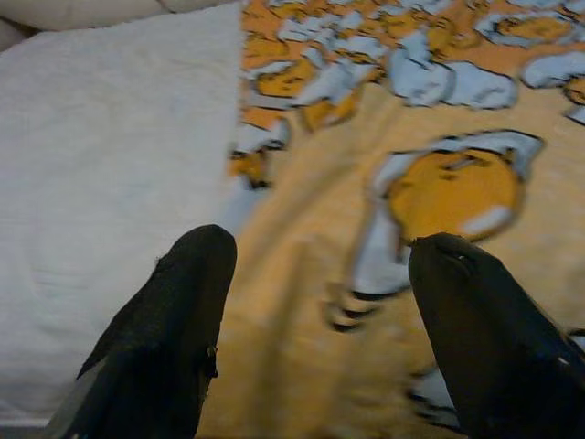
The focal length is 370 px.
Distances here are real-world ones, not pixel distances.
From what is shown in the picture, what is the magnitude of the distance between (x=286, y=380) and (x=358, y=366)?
5.5cm

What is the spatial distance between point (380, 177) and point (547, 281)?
6.43 inches

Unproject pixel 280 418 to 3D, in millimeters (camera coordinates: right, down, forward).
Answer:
(-12, 148, 282)

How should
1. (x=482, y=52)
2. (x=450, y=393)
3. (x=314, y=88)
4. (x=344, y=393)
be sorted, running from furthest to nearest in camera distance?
(x=482, y=52) → (x=314, y=88) → (x=344, y=393) → (x=450, y=393)

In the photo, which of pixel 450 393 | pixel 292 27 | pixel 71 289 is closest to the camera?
pixel 450 393

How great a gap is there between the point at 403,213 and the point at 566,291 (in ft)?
0.44

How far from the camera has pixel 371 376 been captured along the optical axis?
272 mm

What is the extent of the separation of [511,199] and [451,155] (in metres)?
0.08

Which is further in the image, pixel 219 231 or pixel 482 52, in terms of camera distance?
pixel 482 52

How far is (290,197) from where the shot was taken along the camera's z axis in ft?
1.13

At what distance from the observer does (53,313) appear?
1.101 ft

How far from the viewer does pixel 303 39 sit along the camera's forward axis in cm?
73.2

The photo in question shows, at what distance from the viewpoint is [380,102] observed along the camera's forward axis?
18.64 inches

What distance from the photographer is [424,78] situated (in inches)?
20.46

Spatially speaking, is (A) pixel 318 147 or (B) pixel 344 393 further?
(A) pixel 318 147

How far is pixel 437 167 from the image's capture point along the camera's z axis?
371mm

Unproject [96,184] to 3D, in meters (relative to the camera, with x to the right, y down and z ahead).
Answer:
(-0.247, -0.046, 0.461)

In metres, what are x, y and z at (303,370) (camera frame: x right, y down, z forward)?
(0.005, 0.110, 0.278)

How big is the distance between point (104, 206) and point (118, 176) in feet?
0.20

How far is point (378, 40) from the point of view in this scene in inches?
26.17

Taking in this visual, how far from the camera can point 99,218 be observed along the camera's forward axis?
0.41 metres

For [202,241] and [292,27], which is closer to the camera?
[202,241]

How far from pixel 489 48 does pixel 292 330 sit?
0.55 m
